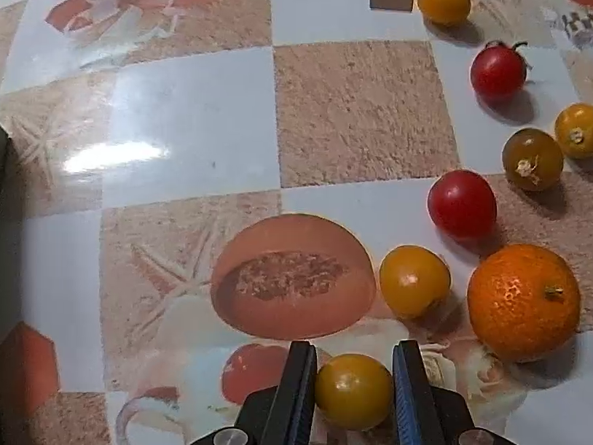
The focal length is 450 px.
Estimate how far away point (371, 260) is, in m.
0.147
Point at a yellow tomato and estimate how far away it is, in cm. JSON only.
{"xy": [413, 275], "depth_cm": 13.1}
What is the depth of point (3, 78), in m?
0.152
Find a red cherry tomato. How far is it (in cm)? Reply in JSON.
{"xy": [461, 203], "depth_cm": 13.7}
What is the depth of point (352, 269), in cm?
14.6
